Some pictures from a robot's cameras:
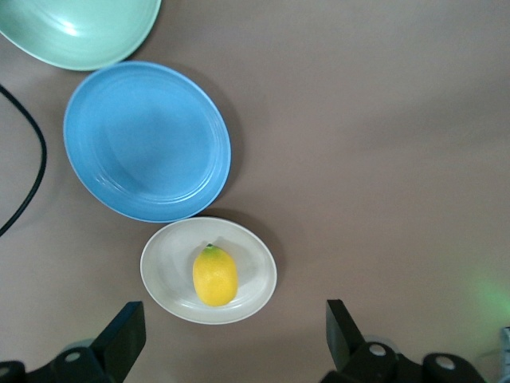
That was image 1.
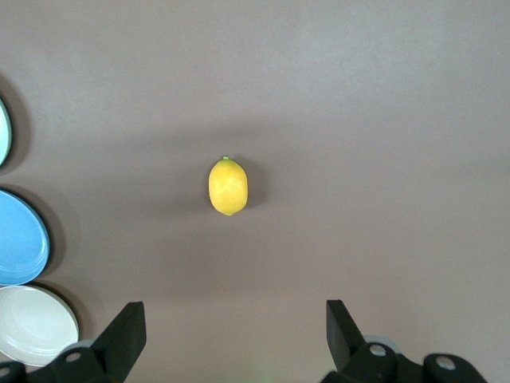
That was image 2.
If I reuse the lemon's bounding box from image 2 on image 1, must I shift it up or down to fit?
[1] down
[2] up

1

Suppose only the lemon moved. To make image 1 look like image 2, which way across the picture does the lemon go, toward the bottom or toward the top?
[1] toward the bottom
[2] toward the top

2

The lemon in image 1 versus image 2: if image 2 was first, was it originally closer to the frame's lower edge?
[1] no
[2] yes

1

